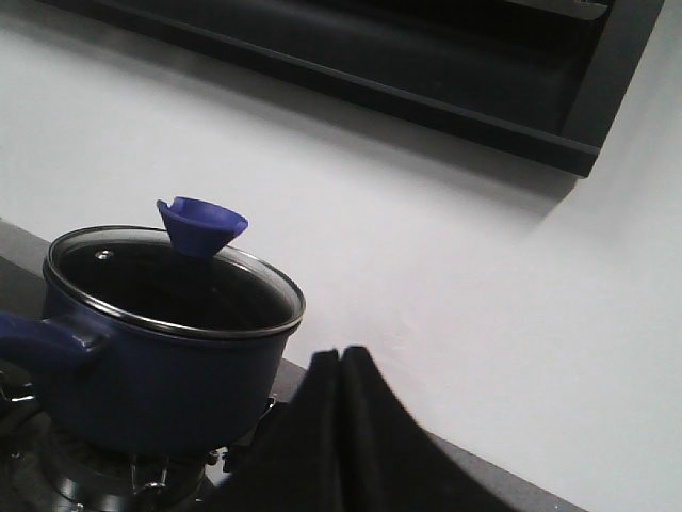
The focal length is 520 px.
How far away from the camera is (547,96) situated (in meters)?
0.472

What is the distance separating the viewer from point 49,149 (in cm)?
70.6

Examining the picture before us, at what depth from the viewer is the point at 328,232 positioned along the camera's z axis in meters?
0.589

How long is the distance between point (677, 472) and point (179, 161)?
624 millimetres

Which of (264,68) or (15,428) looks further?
(264,68)

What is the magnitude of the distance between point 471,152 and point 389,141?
0.086m

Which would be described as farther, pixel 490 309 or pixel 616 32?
pixel 490 309

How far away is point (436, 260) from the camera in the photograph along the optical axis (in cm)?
55.3

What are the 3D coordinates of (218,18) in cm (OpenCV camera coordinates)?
(-12.6, -23.9, 56.1)

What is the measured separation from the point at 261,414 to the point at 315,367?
11.56 inches

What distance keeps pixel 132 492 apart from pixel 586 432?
16.73 inches

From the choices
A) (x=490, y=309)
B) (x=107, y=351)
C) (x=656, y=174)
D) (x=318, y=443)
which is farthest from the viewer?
(x=490, y=309)

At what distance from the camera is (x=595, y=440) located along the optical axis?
1.716 feet

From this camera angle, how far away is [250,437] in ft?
1.382

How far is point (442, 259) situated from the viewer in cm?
55.1

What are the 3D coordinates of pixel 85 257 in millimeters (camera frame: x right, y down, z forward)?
(-166, 9, 348)

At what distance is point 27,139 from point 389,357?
0.564 metres

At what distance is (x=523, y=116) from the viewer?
1.546ft

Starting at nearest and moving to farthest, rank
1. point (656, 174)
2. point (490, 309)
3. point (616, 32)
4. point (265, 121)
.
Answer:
point (616, 32) < point (656, 174) < point (490, 309) < point (265, 121)

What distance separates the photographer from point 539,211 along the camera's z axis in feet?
1.689

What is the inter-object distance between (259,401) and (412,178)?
0.292 meters

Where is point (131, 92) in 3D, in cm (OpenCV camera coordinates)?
(-25.5, -18.7, 65.5)
